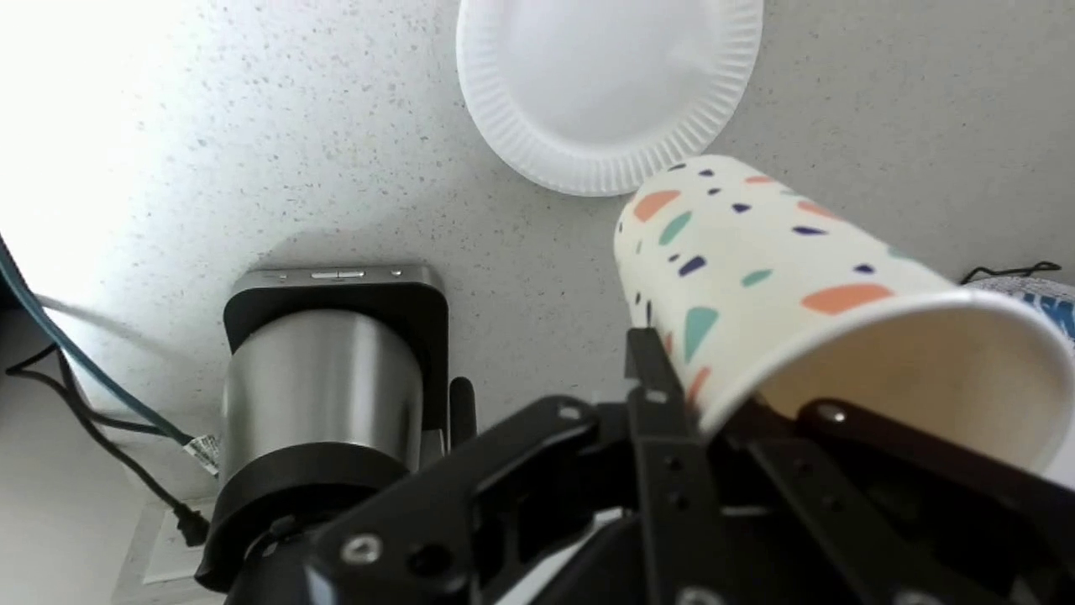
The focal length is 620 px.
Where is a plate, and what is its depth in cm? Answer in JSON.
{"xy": [602, 81], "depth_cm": 46.9}
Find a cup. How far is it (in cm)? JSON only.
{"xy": [800, 316], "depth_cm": 12.0}
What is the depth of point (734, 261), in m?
0.148
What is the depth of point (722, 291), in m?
0.141
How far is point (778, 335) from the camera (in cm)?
11.8
